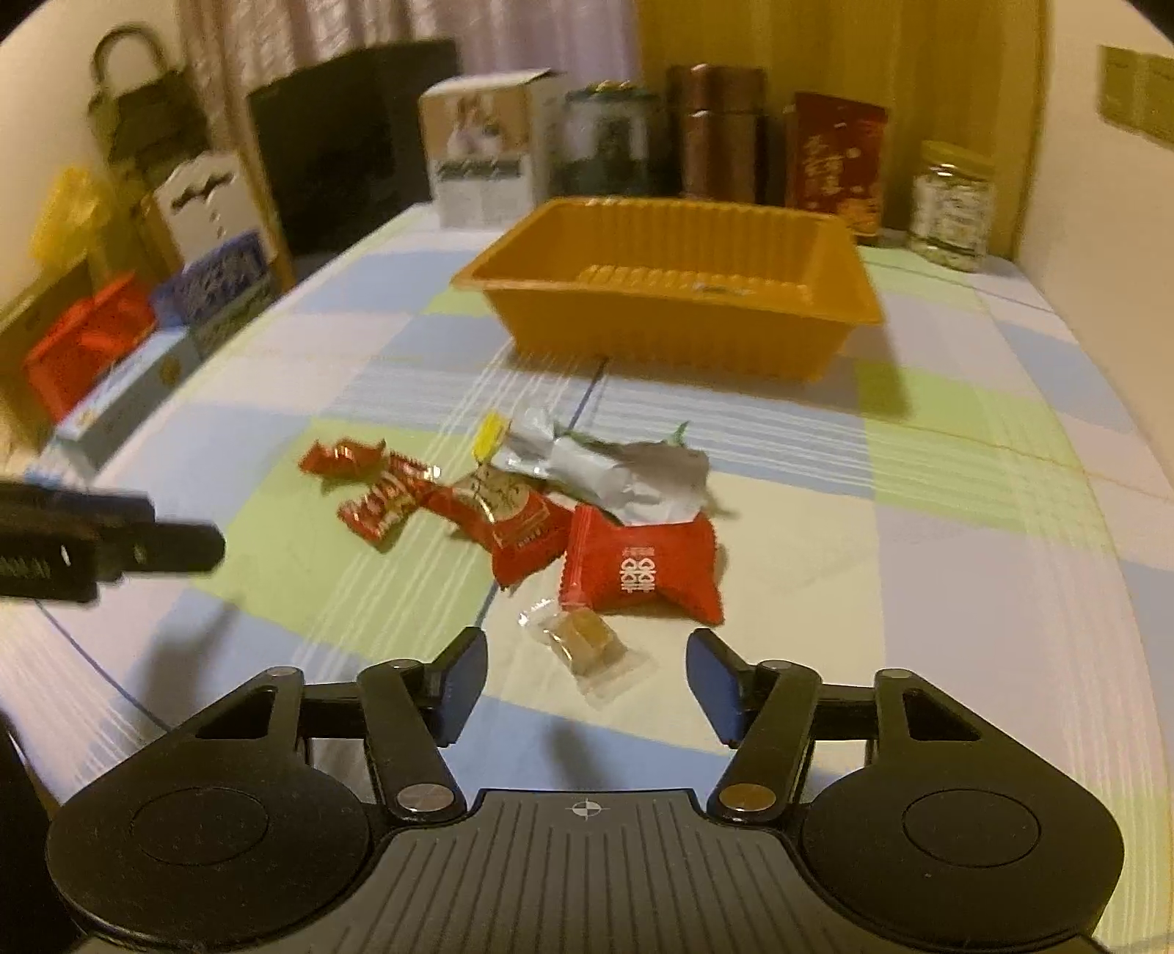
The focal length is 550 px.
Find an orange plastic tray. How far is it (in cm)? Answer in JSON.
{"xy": [601, 256], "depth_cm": 46.6}
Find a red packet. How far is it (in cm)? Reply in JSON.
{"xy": [523, 528], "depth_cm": 23.7}
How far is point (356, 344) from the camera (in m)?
0.407
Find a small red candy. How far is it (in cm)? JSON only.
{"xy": [617, 568], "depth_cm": 21.4}
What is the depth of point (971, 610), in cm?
20.4
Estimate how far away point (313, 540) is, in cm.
26.4
